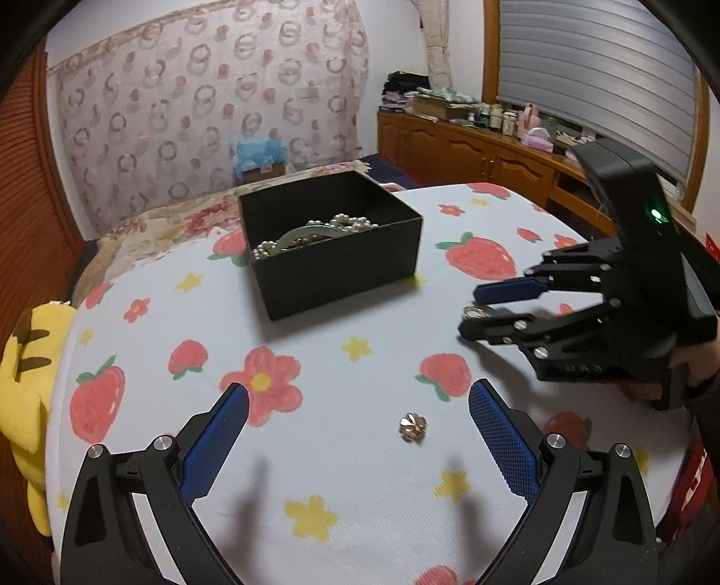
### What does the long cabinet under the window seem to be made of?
Brown wood

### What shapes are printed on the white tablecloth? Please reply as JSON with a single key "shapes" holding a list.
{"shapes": ["strawberries", "flowers"]}

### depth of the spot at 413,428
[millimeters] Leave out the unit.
139

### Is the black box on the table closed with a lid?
No, the box is open at the top.

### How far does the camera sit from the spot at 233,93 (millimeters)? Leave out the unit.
1309

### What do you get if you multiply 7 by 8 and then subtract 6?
50

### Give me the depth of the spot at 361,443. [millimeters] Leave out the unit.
138

